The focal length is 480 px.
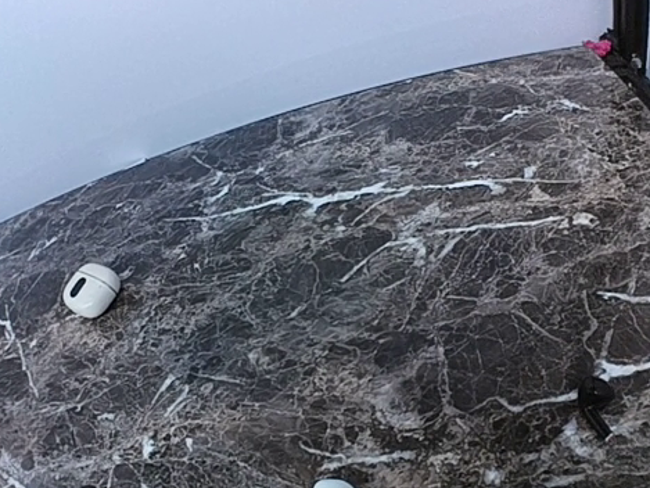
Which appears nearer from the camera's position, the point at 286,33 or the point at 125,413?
the point at 125,413

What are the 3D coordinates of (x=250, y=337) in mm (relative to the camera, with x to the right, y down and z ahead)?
(-47, 58, 289)

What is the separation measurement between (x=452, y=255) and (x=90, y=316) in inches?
10.76

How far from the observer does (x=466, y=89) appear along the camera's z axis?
39.6 cm

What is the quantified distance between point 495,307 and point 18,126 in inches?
21.78

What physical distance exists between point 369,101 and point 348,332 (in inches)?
9.51

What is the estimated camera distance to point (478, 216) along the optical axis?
0.30 metres

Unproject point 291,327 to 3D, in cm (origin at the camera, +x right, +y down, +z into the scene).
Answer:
(-2.0, 5.1, 28.4)

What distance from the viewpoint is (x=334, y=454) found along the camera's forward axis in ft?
0.73

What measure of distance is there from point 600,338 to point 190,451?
0.23m

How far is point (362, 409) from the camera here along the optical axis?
0.772 ft

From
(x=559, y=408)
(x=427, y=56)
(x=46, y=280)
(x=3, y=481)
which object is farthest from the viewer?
(x=427, y=56)

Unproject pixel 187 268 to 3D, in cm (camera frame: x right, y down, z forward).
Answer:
(-10.4, 1.8, 35.1)

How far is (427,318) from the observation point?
25.9cm

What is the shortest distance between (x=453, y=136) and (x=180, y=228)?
235mm

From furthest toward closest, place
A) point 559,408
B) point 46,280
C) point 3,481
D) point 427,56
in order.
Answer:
1. point 427,56
2. point 46,280
3. point 3,481
4. point 559,408

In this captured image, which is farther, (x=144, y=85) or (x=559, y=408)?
(x=144, y=85)

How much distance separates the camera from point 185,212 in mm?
402

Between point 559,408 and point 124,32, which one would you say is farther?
point 124,32

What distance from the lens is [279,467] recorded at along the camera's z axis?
0.741 feet

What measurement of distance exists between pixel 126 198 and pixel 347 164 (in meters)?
0.23

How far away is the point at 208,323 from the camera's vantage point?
30.8 cm

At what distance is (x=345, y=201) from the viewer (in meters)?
0.35
